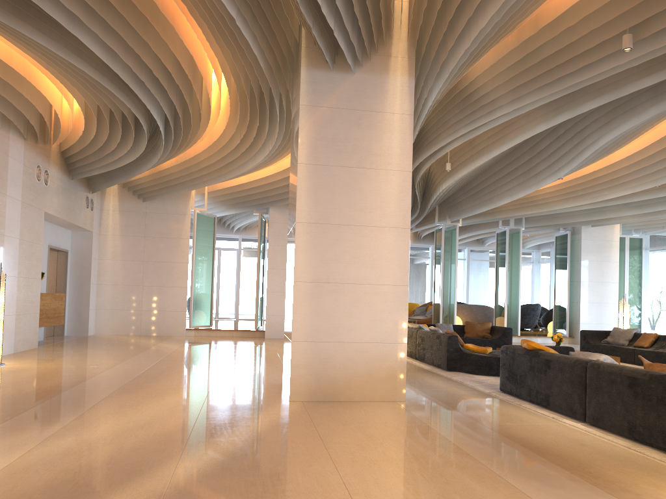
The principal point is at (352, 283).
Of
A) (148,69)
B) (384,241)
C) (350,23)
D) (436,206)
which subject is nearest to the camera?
(350,23)

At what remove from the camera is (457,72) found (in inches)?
258

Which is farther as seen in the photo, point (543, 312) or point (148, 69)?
point (543, 312)

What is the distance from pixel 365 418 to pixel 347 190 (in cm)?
241

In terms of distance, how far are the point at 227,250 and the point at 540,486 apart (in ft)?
67.2

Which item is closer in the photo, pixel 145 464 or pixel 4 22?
pixel 145 464

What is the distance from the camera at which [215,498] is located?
9.99 feet

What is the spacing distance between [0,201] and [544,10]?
829 cm

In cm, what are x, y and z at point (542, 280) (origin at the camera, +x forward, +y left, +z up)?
(2467, -812, 10)

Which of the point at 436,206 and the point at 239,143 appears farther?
the point at 436,206

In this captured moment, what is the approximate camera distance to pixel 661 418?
4.27 metres

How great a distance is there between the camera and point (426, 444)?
14.3 feet

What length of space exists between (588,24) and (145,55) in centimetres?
469

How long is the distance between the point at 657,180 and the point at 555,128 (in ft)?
10.6

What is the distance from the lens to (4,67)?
24.8ft

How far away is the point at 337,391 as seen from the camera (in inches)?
240

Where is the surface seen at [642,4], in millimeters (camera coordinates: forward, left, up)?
(5188, -2602, 2502)

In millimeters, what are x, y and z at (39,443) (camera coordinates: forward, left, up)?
(4028, 2186, -1123)

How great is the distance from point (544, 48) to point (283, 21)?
2.79 m

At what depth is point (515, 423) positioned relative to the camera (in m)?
5.25

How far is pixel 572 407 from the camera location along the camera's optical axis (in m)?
5.43

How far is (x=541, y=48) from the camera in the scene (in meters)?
6.26

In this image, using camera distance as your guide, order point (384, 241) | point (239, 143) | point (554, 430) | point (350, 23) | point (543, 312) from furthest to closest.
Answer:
point (543, 312), point (239, 143), point (384, 241), point (350, 23), point (554, 430)
